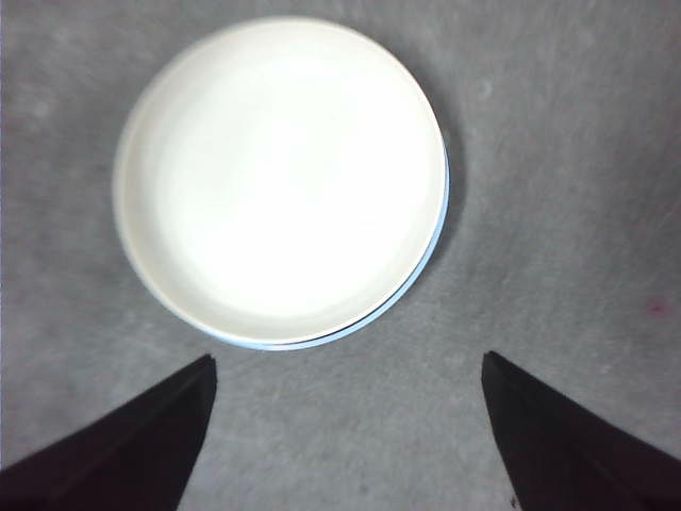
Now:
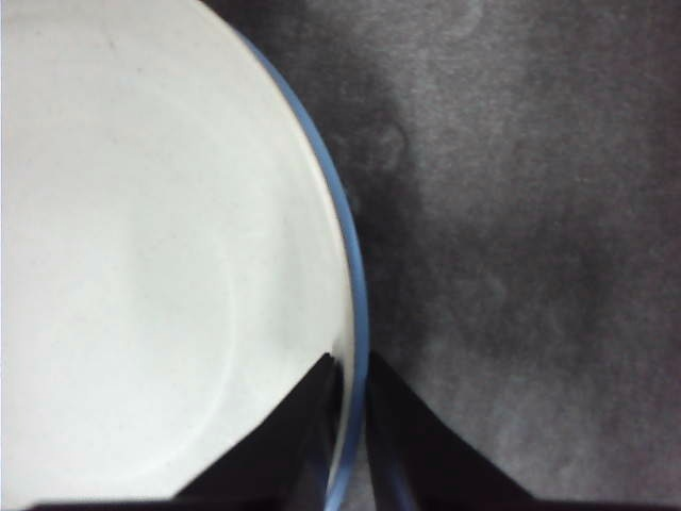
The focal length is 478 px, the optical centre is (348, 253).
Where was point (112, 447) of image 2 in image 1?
[286, 261]
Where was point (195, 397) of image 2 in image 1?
[338, 239]
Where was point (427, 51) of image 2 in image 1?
[475, 102]
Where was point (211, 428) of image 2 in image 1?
[345, 254]
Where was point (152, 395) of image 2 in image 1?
[314, 237]
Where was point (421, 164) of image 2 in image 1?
[466, 148]
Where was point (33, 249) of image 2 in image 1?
[258, 160]
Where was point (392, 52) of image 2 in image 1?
[459, 99]
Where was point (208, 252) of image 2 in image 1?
[356, 173]
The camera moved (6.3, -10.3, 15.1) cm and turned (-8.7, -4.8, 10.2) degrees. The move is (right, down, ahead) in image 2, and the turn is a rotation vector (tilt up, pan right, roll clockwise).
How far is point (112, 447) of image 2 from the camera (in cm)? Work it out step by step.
Match in image 1: (286, 261)
Lens distortion: small
Without the rotation = (286, 261) rotated by (8.7, 4.8, -10.2) degrees = (322, 196)
Disparity in y = 196 - 447 = -251 px
Pixels from centre = 196 - 253 = -57 px
Depth = (focal length · move down - pixels from centre · move ahead) / disparity = (478 · (-10.3) - (-57) · 15.1) / (-251) = (-4923.4 - (-860.7)) / (-251) = -4062.7 / (-251) = 16.2 cm
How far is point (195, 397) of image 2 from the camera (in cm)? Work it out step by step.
Match in image 1: (338, 239)
Lens distortion: small
Without the rotation = (338, 239) rotated by (8.7, 4.8, -10.2) degrees = (369, 164)
Disparity in y = 164 - 397 = -233 px
Pixels from centre = 164 - 253 = -89 px
Depth = (focal length · move down - pixels from centre · move ahead) / disparity = (478 · (-10.3) - (-89) · 15.1) / (-233) = (-4923.4 - (-1343.9)) / (-233) = -3579.5 / (-233) = 15.4 cm
